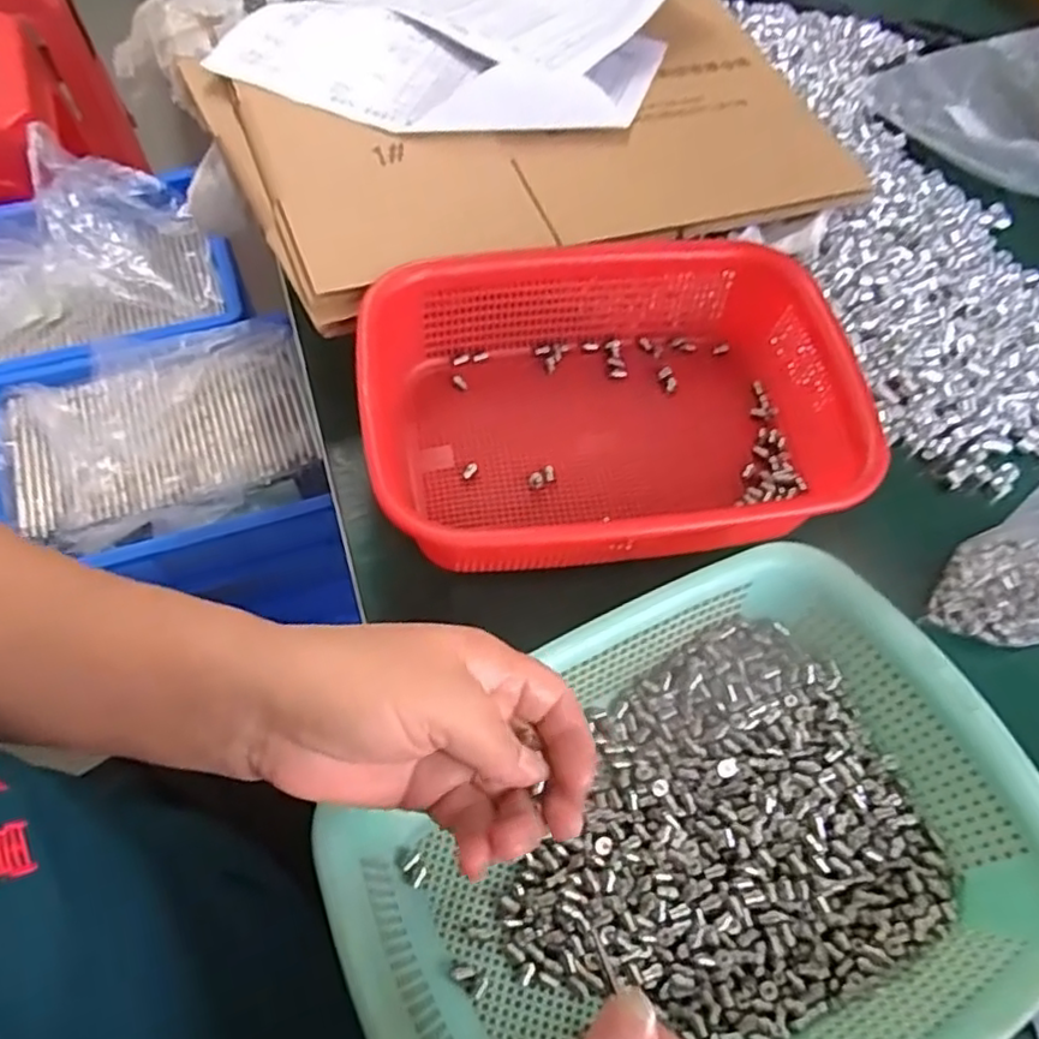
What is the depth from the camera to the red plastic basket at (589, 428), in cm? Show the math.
Opposite edges: (361, 439), (873, 397)
Physical size across the line of sight ≈ 32.2 cm
Size in the image = √((873 - 361)² + (439 - 397)²) = 514 px
Focal length ≈ 750 px
Distance = focal length · physical size / size in the image = 750 · 32.2 / 514 = 47.0 cm
